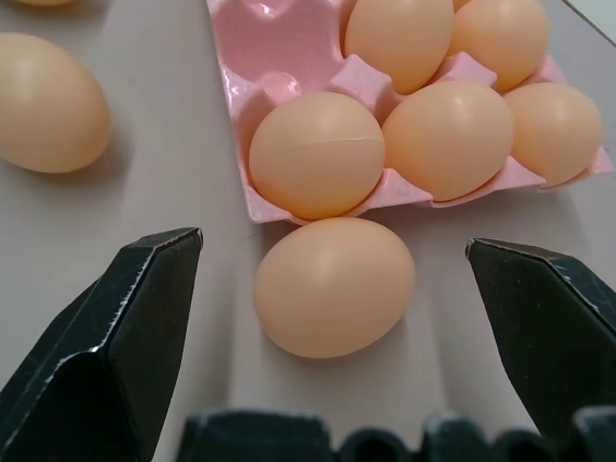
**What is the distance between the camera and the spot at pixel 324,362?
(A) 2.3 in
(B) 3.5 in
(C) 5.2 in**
(C) 5.2 in

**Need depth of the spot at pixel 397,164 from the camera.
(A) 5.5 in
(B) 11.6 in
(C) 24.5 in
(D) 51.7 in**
(A) 5.5 in

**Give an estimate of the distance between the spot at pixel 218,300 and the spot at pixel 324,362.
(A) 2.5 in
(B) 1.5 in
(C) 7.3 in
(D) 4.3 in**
(B) 1.5 in

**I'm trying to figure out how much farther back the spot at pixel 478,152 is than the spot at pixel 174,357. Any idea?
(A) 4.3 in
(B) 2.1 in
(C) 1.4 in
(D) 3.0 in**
(B) 2.1 in

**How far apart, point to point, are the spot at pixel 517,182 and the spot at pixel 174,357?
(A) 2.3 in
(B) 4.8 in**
(B) 4.8 in

